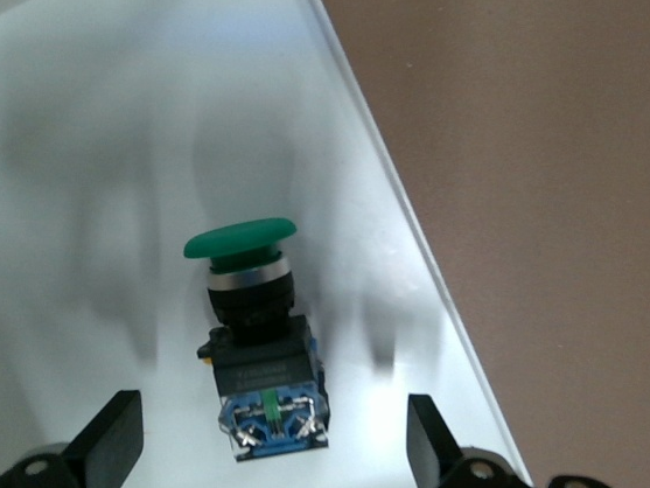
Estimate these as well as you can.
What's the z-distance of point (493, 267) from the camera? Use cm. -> 24.6 cm.
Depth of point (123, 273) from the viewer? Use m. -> 0.182 m.
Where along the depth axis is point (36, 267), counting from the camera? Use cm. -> 18.2 cm.
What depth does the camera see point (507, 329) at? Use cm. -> 25.0 cm.
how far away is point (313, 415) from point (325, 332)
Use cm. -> 3.4 cm.
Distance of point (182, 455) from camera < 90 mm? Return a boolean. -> False
